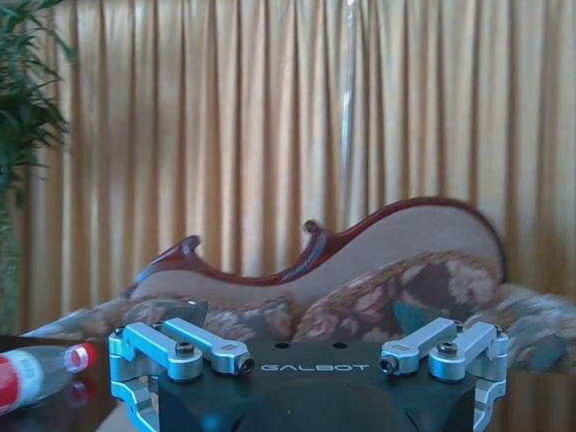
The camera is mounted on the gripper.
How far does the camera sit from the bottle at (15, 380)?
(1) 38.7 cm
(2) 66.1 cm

(1)

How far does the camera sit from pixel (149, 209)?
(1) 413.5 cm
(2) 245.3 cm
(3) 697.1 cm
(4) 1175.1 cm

(2)

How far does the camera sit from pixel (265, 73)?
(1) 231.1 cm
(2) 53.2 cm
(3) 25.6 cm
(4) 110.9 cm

(1)

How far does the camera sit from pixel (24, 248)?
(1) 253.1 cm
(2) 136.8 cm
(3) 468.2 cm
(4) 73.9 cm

(1)

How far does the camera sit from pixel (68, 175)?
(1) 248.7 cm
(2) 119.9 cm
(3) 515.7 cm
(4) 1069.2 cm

(1)

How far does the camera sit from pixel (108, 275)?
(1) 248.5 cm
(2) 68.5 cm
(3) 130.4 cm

(1)

